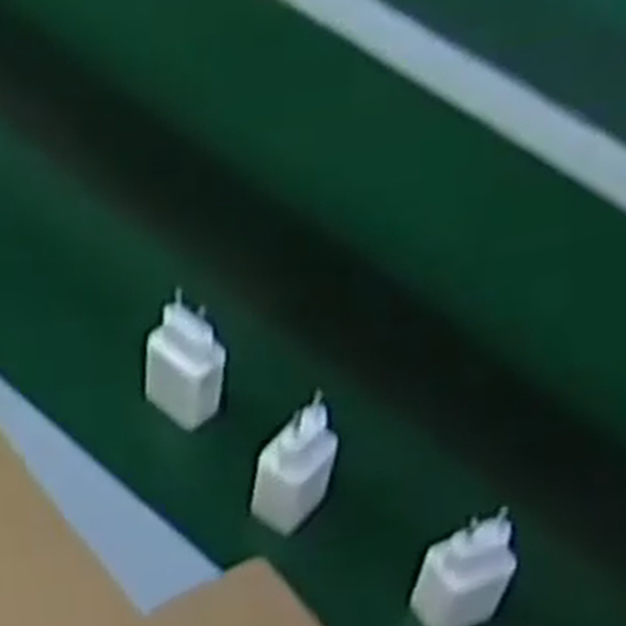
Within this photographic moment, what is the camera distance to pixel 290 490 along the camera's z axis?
0.658m

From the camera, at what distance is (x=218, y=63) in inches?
44.88

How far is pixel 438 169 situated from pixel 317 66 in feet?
0.524

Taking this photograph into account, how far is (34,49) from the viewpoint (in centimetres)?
125.7

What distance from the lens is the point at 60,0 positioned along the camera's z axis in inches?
48.53

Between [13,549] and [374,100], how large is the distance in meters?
0.527

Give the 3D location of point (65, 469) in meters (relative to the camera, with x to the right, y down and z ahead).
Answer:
(-0.130, 0.082, 0.666)

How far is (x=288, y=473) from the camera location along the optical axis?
0.656 meters

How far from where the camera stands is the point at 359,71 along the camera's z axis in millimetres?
1039

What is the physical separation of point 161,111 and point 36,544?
628mm

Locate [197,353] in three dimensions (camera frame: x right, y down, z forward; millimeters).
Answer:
(-63, 22, 693)

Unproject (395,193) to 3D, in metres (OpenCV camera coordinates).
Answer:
(0.061, -0.090, 1.012)

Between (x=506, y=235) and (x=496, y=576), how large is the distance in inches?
13.54

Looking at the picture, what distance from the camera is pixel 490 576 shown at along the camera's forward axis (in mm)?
629

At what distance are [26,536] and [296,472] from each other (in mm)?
141

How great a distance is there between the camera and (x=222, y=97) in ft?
3.731

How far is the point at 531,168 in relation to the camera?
2.952ft
